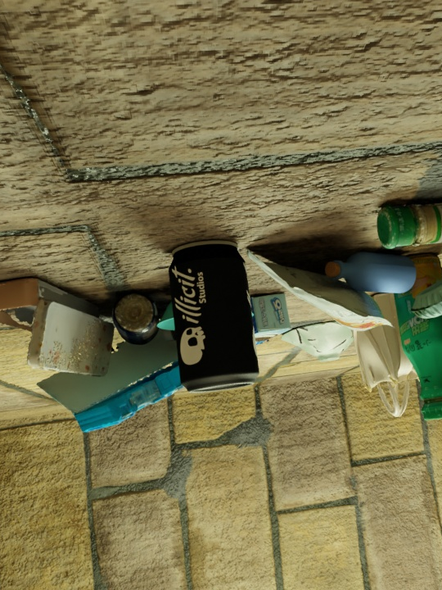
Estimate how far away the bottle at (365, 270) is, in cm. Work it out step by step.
Edges: (325, 269), (416, 276)
Physical span ≈ 10.9 cm
Span in the image = √((416 - 325)² + (276 - 269)²) = 91 px
Focal length ≈ 750 px
Depth = focal length × physical span / span in the image = 750 × 10.9 / 91 = 89.8 cm
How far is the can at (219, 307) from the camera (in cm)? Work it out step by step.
Edges: (204, 240), (222, 389)
Physical span ≈ 15.4 cm
Span in the image = √((222 - 204)² + (389 - 240)²) = 150 px
Depth = focal length × physical span / span in the image = 750 × 15.4 / 150 = 77.0 cm
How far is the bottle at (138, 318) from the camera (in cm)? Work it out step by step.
Edges: (135, 292), (136, 344)
Physical span ≈ 6.9 cm
Span in the image = √((136 - 135)² + (344 - 292)²) = 52 px
Depth = focal length × physical span / span in the image = 750 × 6.9 / 52 = 99.5 cm
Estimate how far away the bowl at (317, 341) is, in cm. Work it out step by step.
Edges: (281, 339), (353, 333)
Physical span ≈ 14.5 cm
Span in the image = √((353 - 281)² + (339 - 333)²) = 72 px
Depth = focal length × physical span / span in the image = 750 × 14.5 / 72 = 151.0 cm
